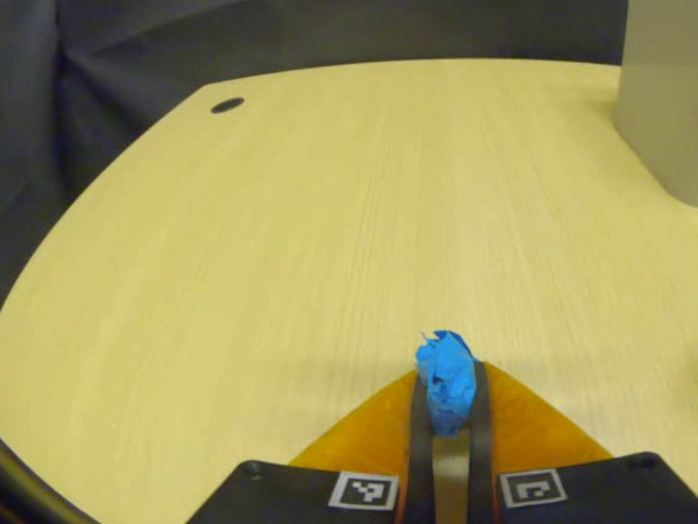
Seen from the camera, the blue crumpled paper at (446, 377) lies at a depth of 12 centimeters.
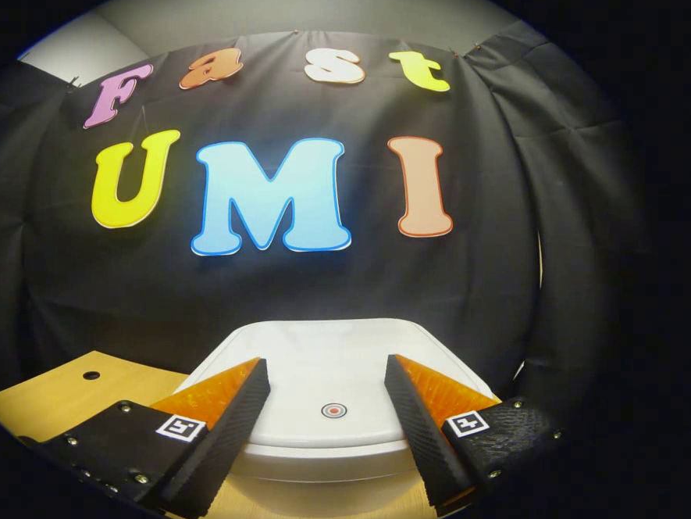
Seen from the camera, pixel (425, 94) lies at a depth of 56 centimeters.
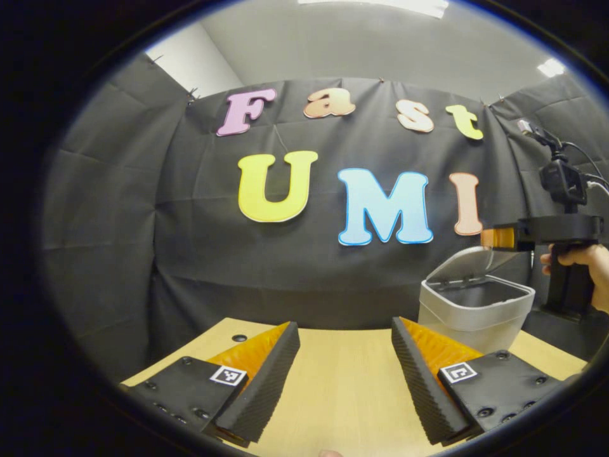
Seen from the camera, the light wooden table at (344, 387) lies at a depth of 36 centimeters.
